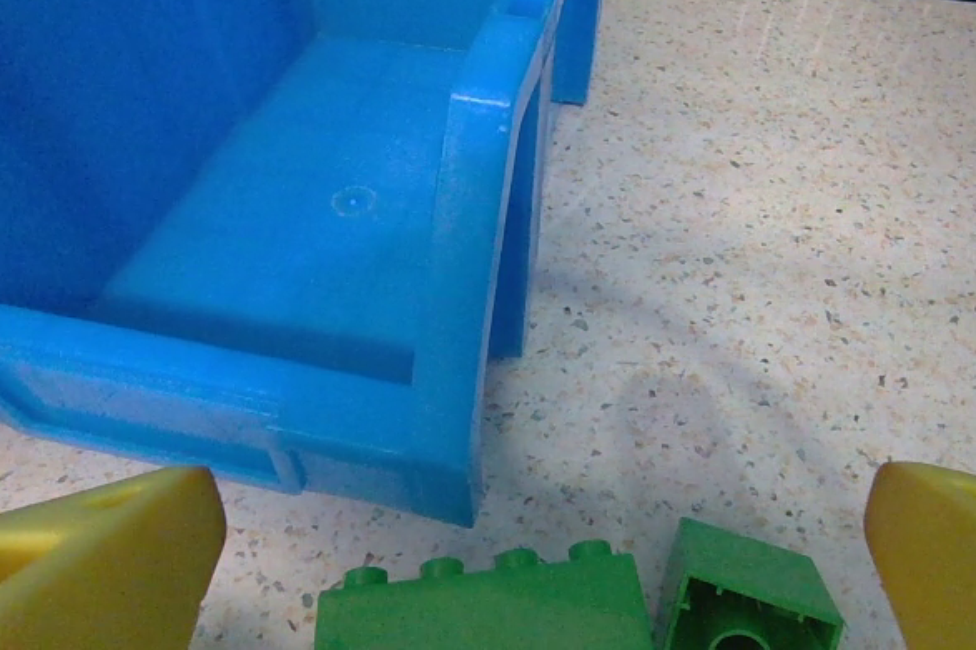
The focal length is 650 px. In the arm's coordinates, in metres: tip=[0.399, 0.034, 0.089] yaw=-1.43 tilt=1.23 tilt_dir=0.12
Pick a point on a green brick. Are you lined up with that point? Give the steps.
Green brick: pixel (527, 604)
Spot straight below the gripper: (530, 601)
Gap right in the picture ≈ 0.000 m
Gap up in the picture ≈ 0.000 m
Picture right, in the arm's axes = (cos(yaw), sin(yaw)) = (cos(-1.43), sin(-1.43)) = (0.140, -0.990)
Picture up, in the arm's axes = (-sin(yaw), cos(yaw)) = (0.990, 0.140)
Move = gap right * picture right + gap up * picture up = 0.000 * (0.140, -0.990) + 0.000 * (0.990, 0.140) = (0.000, 0.000) m
Target = tip + move = (0.399, 0.034) + (0.000, 0.000) = (0.399, 0.034) m
Distance to move = sqrt(0.000^2 + 0.000^2) = 0.000 m
Lined up (within 0.02 m)? 0.000 < 0.02, so yes
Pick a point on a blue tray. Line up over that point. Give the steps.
Blue tray: pixel (285, 67)
Spot straight below the gripper: (530, 601)
Gap right in the picture ≈ -0.111 m
Gap up in the picture ≈ 0.227 m
Picture right, in the arm's axes = (cos(yaw), sin(yaw)) = (cos(-1.43), sin(-1.43)) = (0.140, -0.990)
Picture up, in the arm's axes = (-sin(yaw), cos(yaw)) = (0.990, 0.140)
Move = gap right * picture right + gap up * picture up = -0.111 * (0.140, -0.990) + 0.227 * (0.990, 0.140) = (0.209, 0.142) m
Target = tip + move = (0.399, 0.034) + (0.209, 0.142) = (0.608, 0.176) m
Distance to move = sqrt(0.209^2 + 0.142^2) = 0.253 m
Already lined up (within 0.02 m)? 0.253 >= 0.02, so no
